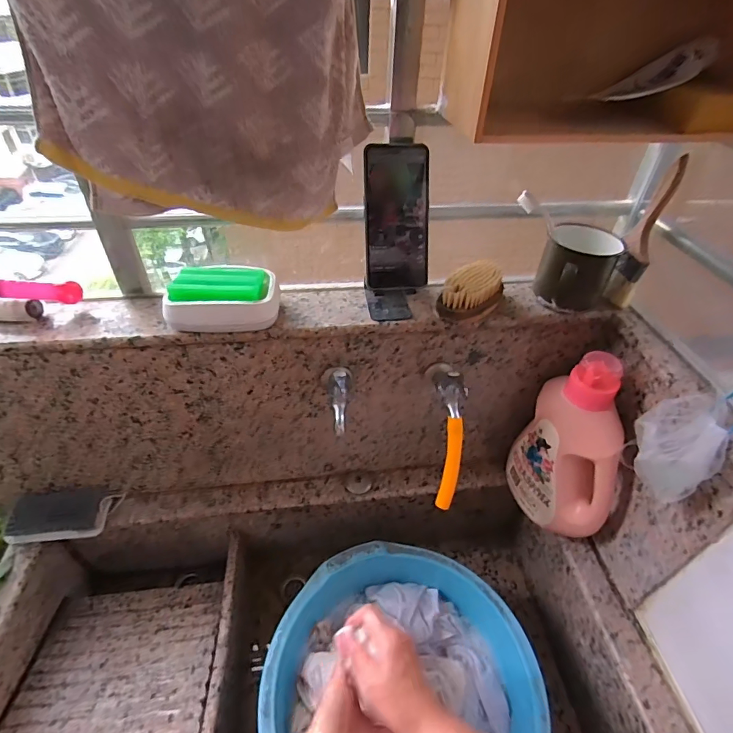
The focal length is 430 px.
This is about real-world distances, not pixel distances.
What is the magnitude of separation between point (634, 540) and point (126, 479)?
30.27 inches

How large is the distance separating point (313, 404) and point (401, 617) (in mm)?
360

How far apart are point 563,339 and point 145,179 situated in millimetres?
562

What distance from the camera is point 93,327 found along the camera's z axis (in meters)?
0.53

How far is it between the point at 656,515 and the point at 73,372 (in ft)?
2.51

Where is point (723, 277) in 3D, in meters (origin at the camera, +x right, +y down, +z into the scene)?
(0.402, -0.100, 0.488)

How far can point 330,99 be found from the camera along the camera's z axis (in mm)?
439

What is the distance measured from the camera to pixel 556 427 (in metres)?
0.61

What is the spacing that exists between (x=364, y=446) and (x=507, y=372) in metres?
0.26

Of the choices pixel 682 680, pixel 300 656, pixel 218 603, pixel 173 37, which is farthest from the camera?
pixel 218 603

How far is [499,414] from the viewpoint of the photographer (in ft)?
2.46

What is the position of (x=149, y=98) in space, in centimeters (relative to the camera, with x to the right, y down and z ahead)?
(-19.5, -24.0, 38.9)

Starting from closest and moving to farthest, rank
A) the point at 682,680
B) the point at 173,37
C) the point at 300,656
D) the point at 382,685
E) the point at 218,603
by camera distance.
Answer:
the point at 173,37, the point at 382,685, the point at 682,680, the point at 300,656, the point at 218,603

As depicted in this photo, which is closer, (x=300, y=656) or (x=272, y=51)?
(x=272, y=51)

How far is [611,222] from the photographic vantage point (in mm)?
667

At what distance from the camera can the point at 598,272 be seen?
0.56 meters

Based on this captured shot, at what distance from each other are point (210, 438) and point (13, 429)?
0.26 m

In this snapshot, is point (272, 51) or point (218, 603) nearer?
point (272, 51)

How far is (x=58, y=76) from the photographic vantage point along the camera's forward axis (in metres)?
0.35

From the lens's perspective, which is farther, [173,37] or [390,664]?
[390,664]

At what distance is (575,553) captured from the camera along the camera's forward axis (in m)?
0.68

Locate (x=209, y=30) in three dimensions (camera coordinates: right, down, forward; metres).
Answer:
(-0.132, -0.283, 0.364)

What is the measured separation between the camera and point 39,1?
32.6 centimetres
